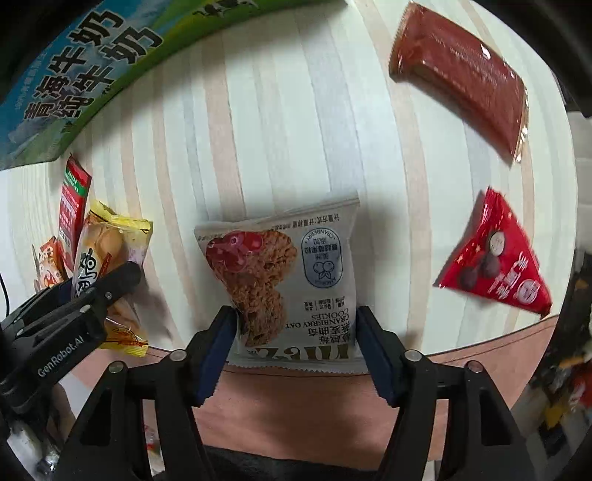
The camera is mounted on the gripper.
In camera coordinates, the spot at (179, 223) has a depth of 12 cm.
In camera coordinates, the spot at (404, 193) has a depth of 10 cm.
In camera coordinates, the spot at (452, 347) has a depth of 12 cm.
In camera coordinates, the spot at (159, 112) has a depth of 10 cm.
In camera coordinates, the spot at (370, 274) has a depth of 11 cm.
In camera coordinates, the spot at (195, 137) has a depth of 11 cm.
